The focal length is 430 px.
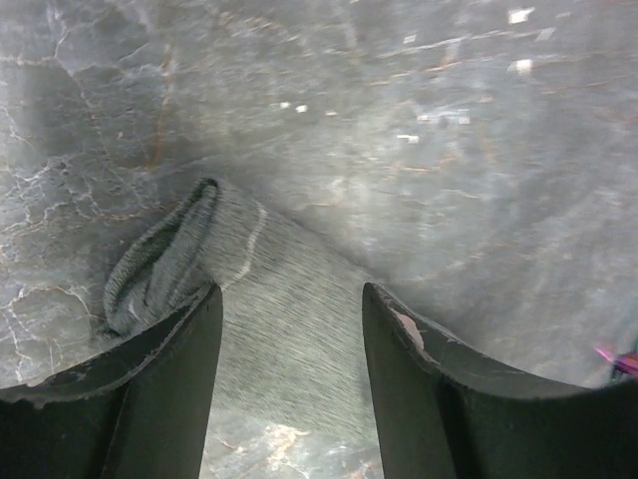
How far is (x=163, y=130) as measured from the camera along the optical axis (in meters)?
0.147

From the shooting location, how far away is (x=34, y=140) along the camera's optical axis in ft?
0.422

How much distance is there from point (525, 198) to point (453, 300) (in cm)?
7.5

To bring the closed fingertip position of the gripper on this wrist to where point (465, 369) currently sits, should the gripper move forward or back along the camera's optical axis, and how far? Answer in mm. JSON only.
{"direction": "back", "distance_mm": 69}

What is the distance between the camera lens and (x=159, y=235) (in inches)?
6.29

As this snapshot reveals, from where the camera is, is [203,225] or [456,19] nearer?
[203,225]

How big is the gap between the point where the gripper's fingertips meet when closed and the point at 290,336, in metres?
0.051

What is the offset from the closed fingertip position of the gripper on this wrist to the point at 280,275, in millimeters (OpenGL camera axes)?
(-6, 4, -32)

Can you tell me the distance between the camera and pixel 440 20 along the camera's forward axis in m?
0.184

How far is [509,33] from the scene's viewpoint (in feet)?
0.675

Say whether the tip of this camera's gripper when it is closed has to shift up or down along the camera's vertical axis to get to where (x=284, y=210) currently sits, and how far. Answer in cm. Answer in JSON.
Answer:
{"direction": "up", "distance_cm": 3.2}

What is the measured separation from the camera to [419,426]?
8.1cm

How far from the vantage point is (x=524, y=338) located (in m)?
0.337

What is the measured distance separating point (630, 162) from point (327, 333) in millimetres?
254

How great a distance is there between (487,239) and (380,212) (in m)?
0.088

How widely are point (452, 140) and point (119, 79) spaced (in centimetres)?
15.3

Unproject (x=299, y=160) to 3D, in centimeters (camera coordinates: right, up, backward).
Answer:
(-0.8, 3.3, -17.8)

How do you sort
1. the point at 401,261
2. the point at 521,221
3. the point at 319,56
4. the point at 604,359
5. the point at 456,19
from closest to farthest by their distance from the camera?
the point at 319,56
the point at 456,19
the point at 401,261
the point at 521,221
the point at 604,359

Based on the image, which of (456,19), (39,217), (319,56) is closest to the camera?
(39,217)

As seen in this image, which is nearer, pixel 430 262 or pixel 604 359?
pixel 430 262

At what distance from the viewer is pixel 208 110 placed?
0.152 metres

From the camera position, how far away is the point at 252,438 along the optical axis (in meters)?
0.233

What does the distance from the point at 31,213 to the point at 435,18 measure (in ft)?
0.565

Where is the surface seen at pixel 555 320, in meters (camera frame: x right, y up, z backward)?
(0.187, -0.065, -0.350)

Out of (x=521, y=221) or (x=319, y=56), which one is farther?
(x=521, y=221)

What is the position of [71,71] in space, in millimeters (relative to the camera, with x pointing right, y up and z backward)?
(-75, 51, -126)

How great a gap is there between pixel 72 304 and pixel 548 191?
267mm
